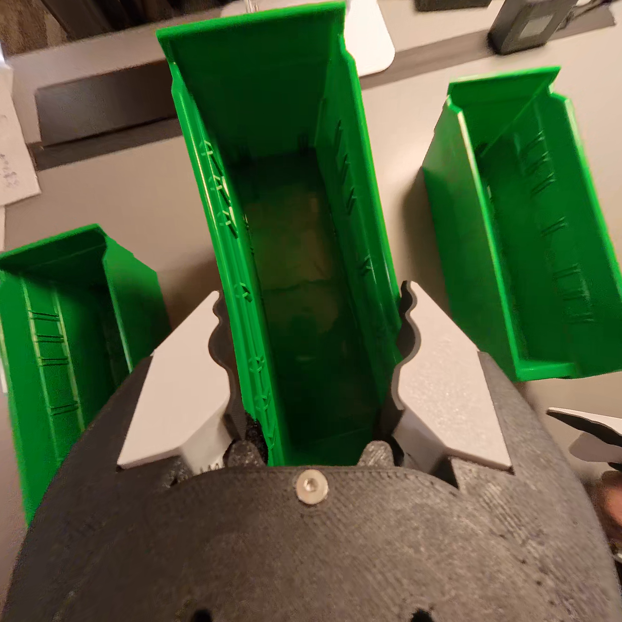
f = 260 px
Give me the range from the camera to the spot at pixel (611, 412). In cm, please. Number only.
29.6

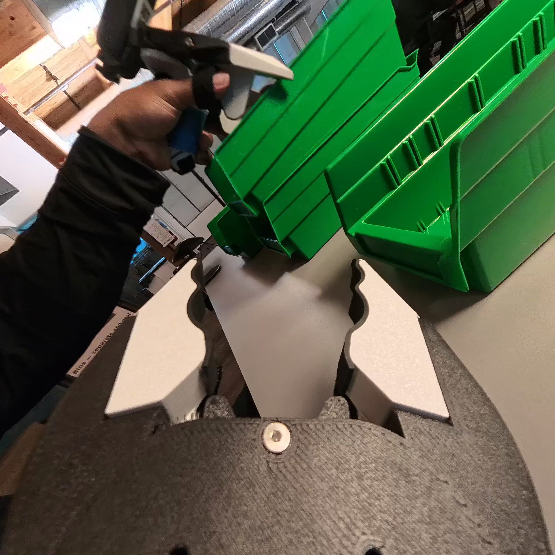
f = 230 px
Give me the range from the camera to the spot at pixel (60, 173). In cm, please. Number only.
24.2

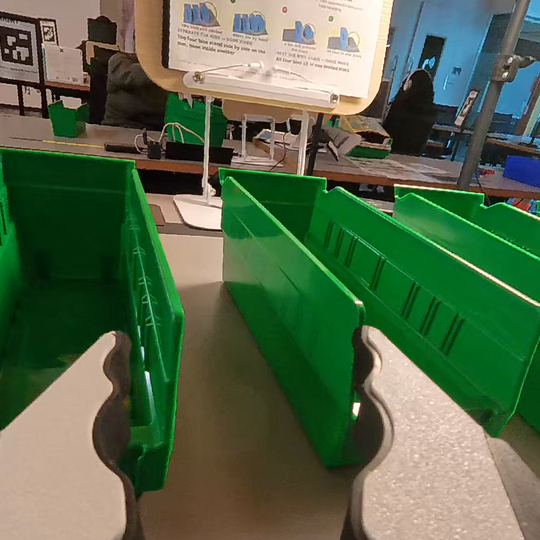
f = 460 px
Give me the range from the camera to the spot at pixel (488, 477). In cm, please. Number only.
7.7

